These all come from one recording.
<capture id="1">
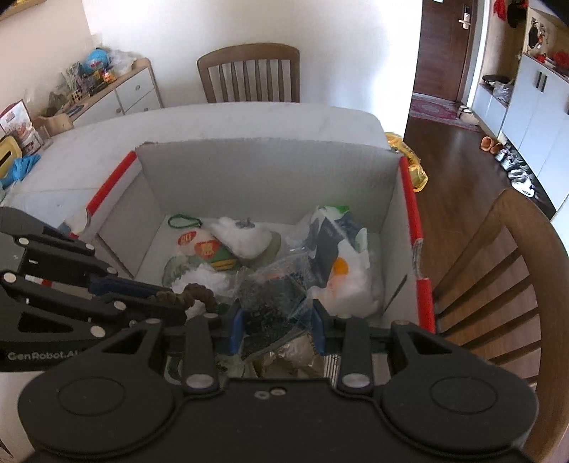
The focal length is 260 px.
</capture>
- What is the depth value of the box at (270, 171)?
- The z-distance from the camera to the box at (270, 171) is 24.8 cm.
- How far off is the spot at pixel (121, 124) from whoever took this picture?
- The distance between the lens and the spot at pixel (121, 124) is 55.8 cm.
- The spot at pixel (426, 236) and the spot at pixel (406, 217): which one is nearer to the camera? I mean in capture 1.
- For the spot at pixel (426, 236) versus the spot at pixel (406, 217), closer to the camera is the spot at pixel (406, 217).
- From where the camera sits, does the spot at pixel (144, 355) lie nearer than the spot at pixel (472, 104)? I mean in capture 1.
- Yes
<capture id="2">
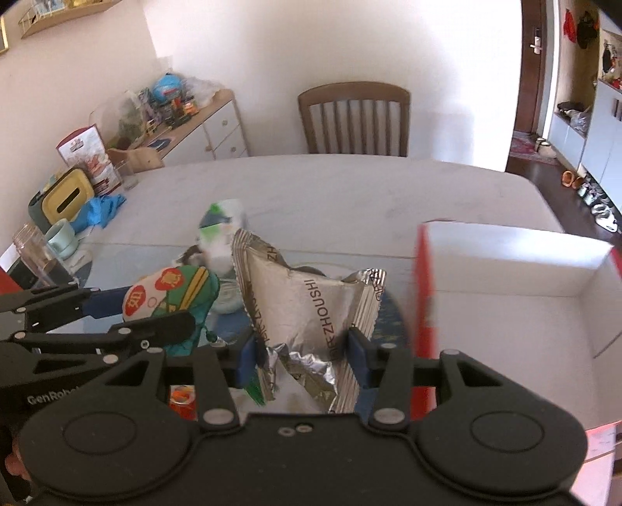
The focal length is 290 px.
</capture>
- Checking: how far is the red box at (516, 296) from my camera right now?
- The red box at (516, 296) appears at a camera distance of 30.9 cm.
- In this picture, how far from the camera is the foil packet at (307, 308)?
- By my estimate, the foil packet at (307, 308) is 12.7 cm from the camera.
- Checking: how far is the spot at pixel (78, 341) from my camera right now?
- The distance between the camera and the spot at pixel (78, 341) comes out to 10.5 cm.
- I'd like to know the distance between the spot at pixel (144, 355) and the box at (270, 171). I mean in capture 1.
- The estimated distance from the box at (270, 171) to the spot at pixel (144, 355) is 21.3 cm.
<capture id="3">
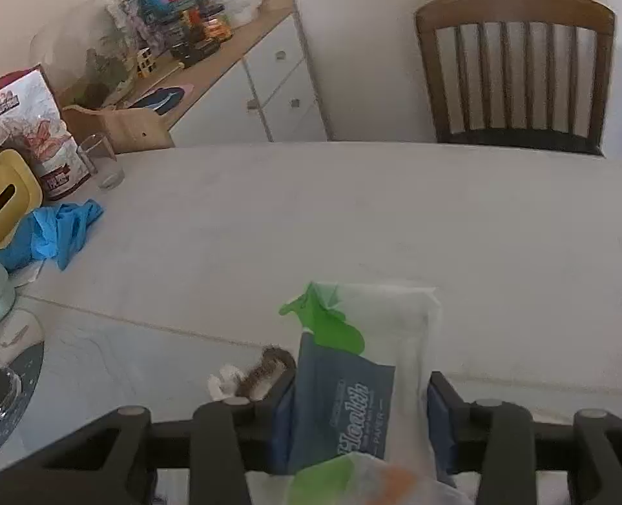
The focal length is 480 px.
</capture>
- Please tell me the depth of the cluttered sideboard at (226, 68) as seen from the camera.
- Along the camera's viewing axis, the cluttered sideboard at (226, 68) is 90.3 cm out.
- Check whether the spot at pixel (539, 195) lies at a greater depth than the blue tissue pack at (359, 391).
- Yes
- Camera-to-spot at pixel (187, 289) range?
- The depth at the spot at pixel (187, 289) is 49.6 cm.
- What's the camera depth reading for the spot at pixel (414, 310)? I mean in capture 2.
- The spot at pixel (414, 310) has a depth from the camera of 30.3 cm.
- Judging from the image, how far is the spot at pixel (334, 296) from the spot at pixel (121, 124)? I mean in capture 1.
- The distance from the spot at pixel (334, 296) to the spot at pixel (121, 124) is 68.8 cm.
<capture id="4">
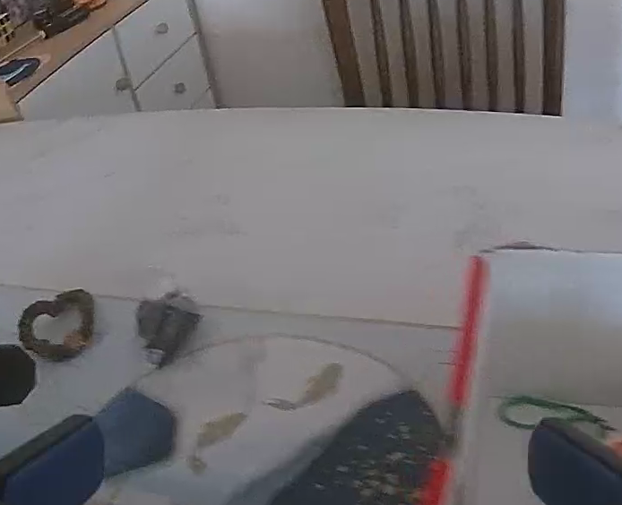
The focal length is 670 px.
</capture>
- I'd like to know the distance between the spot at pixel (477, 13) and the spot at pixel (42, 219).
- A string stretched from the spot at pixel (477, 13) to the spot at pixel (42, 219) would measure 89.1 cm.
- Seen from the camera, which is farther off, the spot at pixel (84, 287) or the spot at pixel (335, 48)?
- Of the pair the spot at pixel (84, 287) and the spot at pixel (335, 48), the one farther out is the spot at pixel (335, 48).
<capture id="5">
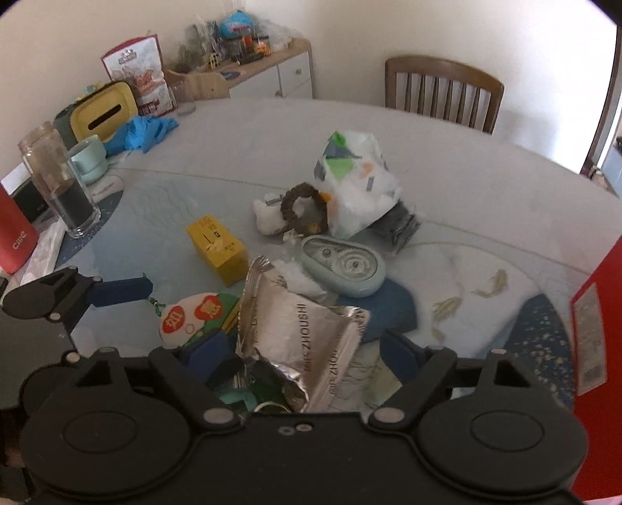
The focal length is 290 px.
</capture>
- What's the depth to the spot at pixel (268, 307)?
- The spot at pixel (268, 307) lies at roughly 18.8 cm from the camera.
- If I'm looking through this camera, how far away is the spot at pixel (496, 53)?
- Relative to the camera, the spot at pixel (496, 53) sits at a depth of 66.8 cm.
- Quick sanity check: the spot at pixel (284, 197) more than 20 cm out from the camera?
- Yes
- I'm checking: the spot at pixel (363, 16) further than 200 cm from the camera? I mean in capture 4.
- No
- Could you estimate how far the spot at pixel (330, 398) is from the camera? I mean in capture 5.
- The spot at pixel (330, 398) lies at roughly 18.5 cm from the camera.
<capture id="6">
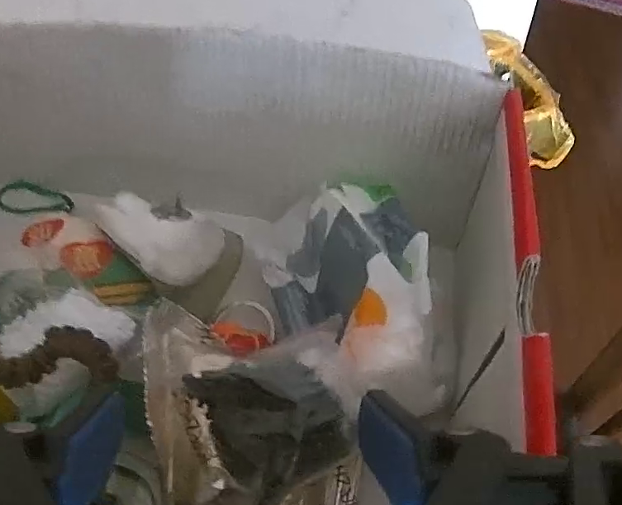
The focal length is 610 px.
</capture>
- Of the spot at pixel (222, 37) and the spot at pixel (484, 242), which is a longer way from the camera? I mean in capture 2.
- Between the spot at pixel (222, 37) and the spot at pixel (484, 242), the greater distance from the camera belongs to the spot at pixel (222, 37).
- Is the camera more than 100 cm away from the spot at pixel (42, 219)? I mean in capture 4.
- No
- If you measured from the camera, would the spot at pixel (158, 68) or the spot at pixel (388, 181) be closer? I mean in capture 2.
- Between the spot at pixel (158, 68) and the spot at pixel (388, 181), the one more in the foreground is the spot at pixel (388, 181).
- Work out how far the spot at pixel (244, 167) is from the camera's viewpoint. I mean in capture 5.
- By my estimate, the spot at pixel (244, 167) is 38.5 cm from the camera.
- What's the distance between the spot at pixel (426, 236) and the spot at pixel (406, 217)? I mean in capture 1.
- The distance from the spot at pixel (426, 236) to the spot at pixel (406, 217) is 120.5 cm.
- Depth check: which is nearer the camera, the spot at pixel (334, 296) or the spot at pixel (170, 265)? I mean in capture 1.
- Comparing the spot at pixel (334, 296) with the spot at pixel (170, 265), the nearer to the camera is the spot at pixel (334, 296).
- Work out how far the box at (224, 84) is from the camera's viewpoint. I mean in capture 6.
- The box at (224, 84) appears at a camera distance of 26.5 cm.
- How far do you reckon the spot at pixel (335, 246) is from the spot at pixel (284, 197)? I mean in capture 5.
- The spot at pixel (335, 246) and the spot at pixel (284, 197) sit about 6.8 cm from each other.
